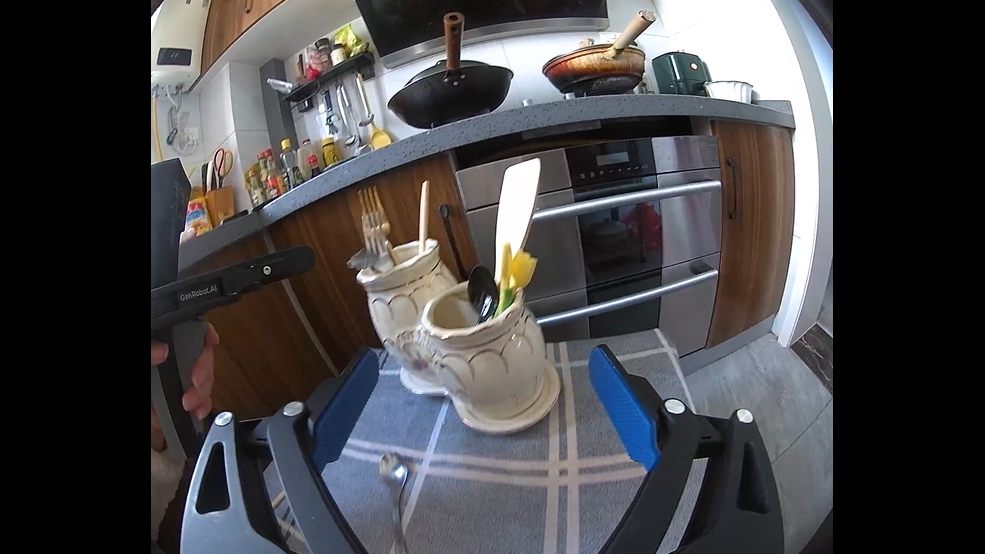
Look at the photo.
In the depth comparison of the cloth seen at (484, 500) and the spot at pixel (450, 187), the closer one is the cloth seen at (484, 500).
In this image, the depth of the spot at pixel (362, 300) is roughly 57.2 centimetres.
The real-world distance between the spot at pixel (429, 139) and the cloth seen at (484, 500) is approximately 48.3 centimetres.
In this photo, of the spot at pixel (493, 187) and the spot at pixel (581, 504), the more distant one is the spot at pixel (493, 187).
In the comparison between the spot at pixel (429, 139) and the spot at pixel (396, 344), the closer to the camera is the spot at pixel (396, 344).
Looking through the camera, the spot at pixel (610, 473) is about 15.7 centimetres away.
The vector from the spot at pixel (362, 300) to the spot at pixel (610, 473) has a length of 56.7 centimetres.
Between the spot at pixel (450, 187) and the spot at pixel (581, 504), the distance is 48.8 centimetres.
